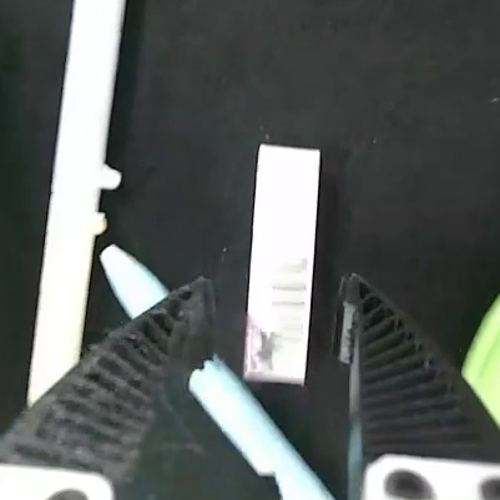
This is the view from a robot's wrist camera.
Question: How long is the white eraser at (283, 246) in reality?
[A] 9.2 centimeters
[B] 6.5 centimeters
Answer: [B] 6.5 centimeters

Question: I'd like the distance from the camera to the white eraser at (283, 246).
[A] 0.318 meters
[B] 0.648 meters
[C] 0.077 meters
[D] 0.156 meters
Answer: [D] 0.156 meters

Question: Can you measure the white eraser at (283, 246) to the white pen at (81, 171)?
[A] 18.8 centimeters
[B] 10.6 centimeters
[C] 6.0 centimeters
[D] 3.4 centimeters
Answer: [C] 6.0 centimeters

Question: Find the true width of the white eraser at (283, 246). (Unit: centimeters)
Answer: 1.8 centimeters

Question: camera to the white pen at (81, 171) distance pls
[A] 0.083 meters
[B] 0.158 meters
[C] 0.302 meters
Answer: [B] 0.158 meters

